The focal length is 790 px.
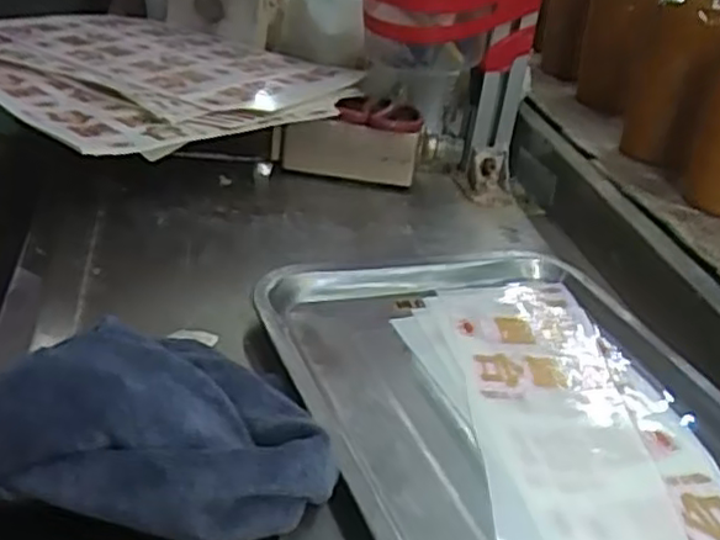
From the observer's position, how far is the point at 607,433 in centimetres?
47.5

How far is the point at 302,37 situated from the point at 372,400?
515 millimetres

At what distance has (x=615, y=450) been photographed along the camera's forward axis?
463 mm

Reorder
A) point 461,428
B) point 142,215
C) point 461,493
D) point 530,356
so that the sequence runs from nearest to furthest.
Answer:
point 461,493 → point 461,428 → point 530,356 → point 142,215

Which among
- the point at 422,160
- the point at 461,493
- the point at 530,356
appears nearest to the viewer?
the point at 461,493

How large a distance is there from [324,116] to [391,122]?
6.8 centimetres

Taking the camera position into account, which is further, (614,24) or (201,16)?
(614,24)

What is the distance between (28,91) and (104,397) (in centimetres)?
37.7

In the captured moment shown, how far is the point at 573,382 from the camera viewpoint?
51.8 centimetres

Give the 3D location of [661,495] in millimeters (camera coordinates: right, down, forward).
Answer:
(166, 124, 436)

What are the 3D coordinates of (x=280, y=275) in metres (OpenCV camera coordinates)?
(-0.054, 0.004, 0.544)

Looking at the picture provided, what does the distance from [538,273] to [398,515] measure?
0.294m

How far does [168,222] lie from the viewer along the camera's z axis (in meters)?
0.627

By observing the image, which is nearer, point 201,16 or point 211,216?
point 211,216

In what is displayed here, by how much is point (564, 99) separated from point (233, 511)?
87.5cm

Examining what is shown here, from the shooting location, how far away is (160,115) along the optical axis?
2.025 feet

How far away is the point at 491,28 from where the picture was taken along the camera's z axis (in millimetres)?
742

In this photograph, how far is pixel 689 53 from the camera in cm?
83.2

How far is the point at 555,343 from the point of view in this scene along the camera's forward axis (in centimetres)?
55.8

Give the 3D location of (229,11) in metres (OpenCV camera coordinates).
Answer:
(-0.139, -0.277, 0.849)

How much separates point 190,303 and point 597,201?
0.388m

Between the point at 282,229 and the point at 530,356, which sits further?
the point at 282,229

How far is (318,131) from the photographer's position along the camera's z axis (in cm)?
70.2
